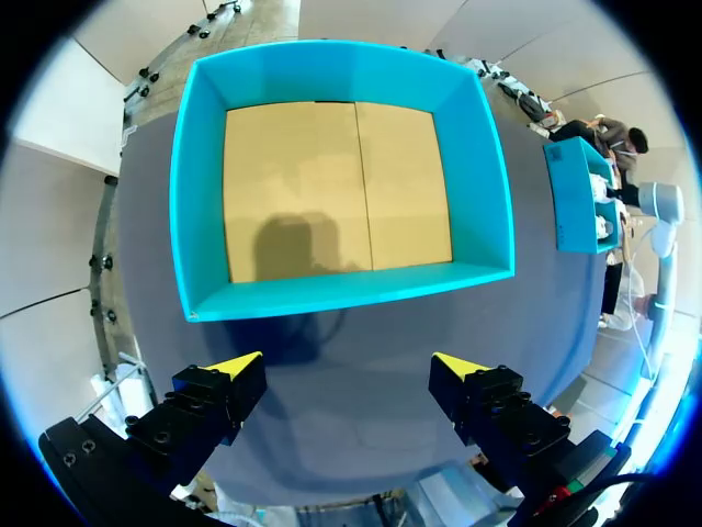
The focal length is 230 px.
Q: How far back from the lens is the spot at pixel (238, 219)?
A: 30 centimetres
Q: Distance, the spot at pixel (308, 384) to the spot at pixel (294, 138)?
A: 39 centimetres
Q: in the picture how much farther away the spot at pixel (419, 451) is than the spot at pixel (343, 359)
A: 7 centimetres
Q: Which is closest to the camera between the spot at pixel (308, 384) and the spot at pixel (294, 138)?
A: the spot at pixel (294, 138)
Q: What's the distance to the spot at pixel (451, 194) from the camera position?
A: 35 centimetres
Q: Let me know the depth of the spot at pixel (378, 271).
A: 34 centimetres
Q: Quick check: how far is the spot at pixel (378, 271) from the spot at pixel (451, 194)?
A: 18 centimetres
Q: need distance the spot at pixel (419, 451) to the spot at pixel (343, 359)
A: 36 centimetres
